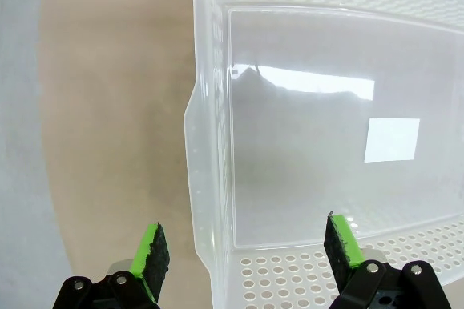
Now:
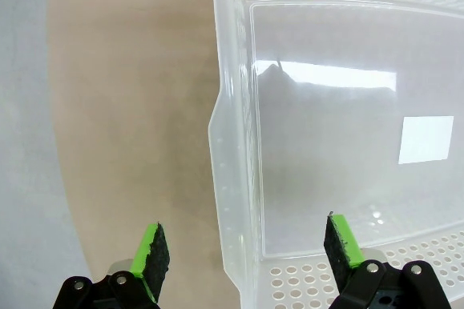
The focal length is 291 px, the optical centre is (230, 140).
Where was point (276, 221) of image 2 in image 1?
[247, 213]
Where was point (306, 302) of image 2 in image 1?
[275, 291]
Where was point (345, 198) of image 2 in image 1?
[313, 193]
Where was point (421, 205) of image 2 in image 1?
[388, 203]
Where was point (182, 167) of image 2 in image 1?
[159, 159]
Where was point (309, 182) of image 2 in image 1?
[279, 176]
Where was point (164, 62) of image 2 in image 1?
[146, 60]
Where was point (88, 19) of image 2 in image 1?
[77, 16]
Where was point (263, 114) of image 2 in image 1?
[236, 112]
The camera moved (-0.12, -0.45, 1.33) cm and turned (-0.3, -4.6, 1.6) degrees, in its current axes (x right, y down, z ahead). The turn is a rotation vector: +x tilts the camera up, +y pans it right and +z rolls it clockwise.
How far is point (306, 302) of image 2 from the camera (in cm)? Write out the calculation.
Match in image 1: (275, 291)
Lens distortion: too large to triangulate
Depth by eye: about 17.4 cm
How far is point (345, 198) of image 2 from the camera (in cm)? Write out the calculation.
Match in image 1: (313, 193)
Lens distortion: too large to triangulate
Depth by eye: about 20.4 cm
